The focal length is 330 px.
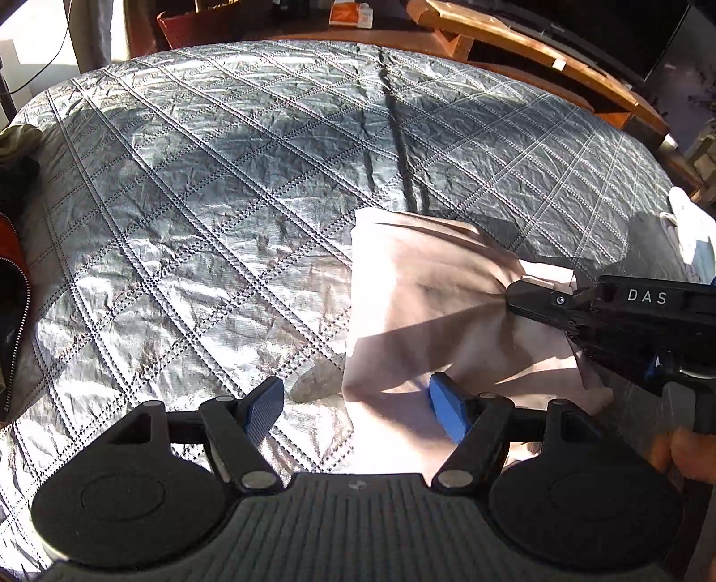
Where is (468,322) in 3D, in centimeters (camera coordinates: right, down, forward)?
(5.8, 0.9, 16.7)

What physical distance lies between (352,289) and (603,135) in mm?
540

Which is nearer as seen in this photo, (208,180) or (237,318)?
(237,318)

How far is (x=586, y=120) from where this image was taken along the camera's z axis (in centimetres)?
39.4

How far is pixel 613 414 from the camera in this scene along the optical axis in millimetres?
182

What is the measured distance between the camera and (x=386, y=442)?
0.143m

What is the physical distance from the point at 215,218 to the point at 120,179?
11.4 centimetres

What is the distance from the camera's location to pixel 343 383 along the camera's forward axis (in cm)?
16.0

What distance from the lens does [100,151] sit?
0.745 ft

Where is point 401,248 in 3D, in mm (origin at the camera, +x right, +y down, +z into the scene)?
(23, -29, 170)

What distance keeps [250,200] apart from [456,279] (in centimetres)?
14.7

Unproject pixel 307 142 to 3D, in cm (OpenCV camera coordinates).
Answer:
(-4.0, -13.5, 25.3)

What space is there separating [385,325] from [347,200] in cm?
11.1

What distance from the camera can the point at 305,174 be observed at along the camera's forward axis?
0.774 feet

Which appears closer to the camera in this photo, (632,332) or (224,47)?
(632,332)

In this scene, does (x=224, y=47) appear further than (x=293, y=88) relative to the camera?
Yes

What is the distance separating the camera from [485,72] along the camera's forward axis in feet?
1.254

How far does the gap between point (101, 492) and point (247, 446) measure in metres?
0.039

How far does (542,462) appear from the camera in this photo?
0.058 m

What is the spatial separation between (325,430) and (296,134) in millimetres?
234

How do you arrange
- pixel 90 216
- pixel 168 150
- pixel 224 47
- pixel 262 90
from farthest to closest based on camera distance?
pixel 224 47
pixel 262 90
pixel 168 150
pixel 90 216

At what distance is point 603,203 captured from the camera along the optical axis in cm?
29.3

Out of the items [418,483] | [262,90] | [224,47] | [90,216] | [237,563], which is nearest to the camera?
[237,563]
